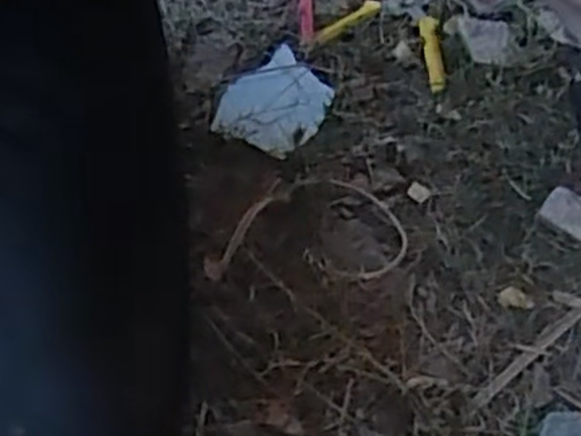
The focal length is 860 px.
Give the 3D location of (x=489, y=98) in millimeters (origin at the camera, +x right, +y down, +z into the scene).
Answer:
(179, -108, 780)

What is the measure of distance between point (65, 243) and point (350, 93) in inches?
13.95

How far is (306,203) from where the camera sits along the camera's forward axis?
0.719 metres

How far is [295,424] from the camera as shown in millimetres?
621

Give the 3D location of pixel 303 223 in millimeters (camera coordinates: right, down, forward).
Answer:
(11, 4, 710)

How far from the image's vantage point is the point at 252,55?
0.798 m

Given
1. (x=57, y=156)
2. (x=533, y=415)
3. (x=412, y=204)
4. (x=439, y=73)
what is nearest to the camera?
(x=57, y=156)

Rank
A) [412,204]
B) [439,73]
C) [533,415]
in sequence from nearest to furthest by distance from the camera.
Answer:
[533,415] < [412,204] < [439,73]

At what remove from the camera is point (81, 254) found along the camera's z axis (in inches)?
20.22

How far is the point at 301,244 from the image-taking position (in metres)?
0.700

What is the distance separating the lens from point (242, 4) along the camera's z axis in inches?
32.87

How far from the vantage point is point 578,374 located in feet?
2.110

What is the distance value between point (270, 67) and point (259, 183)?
12.7 centimetres

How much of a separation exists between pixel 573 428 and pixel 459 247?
0.522ft

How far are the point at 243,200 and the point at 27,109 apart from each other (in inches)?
9.41

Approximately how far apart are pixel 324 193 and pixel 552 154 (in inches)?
8.02

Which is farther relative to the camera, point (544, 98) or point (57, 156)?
point (544, 98)

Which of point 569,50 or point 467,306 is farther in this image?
point 569,50

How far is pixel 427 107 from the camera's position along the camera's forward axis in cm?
77.3

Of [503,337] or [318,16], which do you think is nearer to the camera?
[503,337]

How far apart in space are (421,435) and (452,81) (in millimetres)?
330

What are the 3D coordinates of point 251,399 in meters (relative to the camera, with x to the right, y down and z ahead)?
(-0.028, 0.131, 0.630)

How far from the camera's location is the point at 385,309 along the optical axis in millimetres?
667
